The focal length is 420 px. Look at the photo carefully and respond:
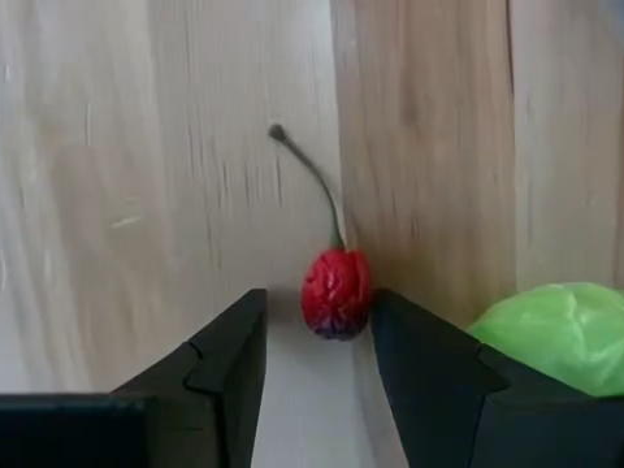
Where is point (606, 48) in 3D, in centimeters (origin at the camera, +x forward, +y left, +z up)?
(10.8, -7.3, 4.6)

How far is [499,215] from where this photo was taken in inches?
4.40

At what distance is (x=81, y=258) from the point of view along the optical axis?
0.107m

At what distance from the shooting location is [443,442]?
71mm

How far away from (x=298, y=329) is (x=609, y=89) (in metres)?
0.100

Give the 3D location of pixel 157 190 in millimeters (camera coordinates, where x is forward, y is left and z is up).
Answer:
(106, 40, 11)

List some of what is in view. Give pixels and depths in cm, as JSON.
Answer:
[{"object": "green ball", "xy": [579, 339], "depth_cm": 9.4}, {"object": "thin stem", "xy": [336, 228], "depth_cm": 10.9}]

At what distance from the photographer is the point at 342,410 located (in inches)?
4.64

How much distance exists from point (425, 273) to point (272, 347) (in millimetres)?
46

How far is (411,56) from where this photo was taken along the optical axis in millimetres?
105

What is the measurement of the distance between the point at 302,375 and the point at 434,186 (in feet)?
0.202

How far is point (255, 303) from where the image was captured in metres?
0.094

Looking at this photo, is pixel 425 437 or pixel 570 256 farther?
pixel 570 256

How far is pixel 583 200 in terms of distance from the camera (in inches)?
4.42

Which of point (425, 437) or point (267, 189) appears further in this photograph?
point (267, 189)

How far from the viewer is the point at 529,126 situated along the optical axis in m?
0.109

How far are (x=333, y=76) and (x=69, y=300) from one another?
0.297 feet
